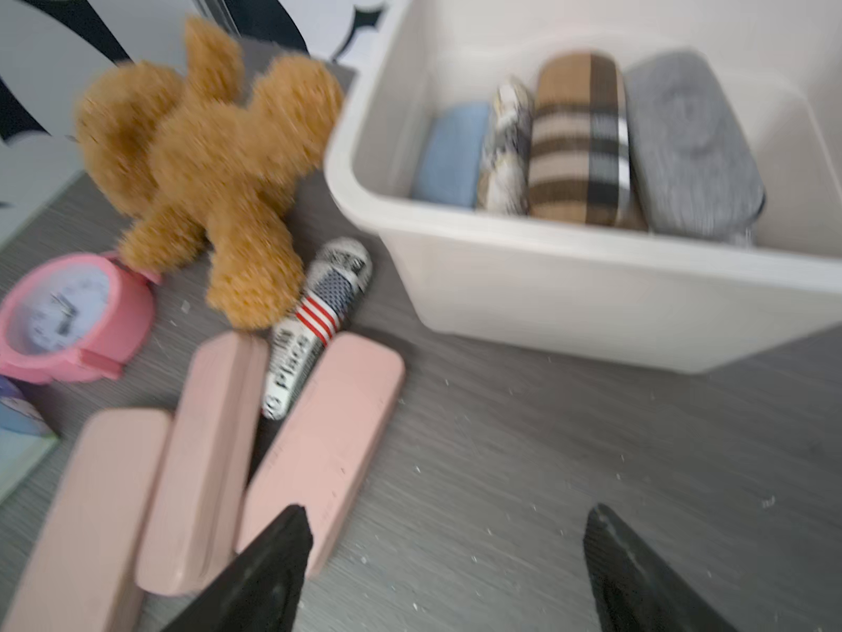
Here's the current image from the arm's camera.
Q: Looking down the gripper's axis, how far ahead of the tips is the pink alarm clock near <72, 321>?
A: roughly 0.212 metres
Q: Quick one: lateral offset from the jaws to the pink alarm clock near <72, 321>?
A: 0.341 metres left
